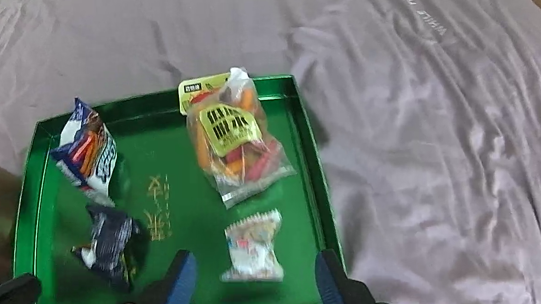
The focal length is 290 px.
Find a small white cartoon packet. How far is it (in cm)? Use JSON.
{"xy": [255, 245], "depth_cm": 20.6}
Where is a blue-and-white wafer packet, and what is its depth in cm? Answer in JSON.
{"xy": [88, 155], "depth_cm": 21.0}
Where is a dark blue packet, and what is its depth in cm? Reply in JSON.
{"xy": [111, 243], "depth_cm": 19.6}
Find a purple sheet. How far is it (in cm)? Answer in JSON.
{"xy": [449, 132], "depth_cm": 26.8}
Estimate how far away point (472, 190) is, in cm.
23.8
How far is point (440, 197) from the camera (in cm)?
23.5
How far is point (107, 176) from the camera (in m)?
0.235
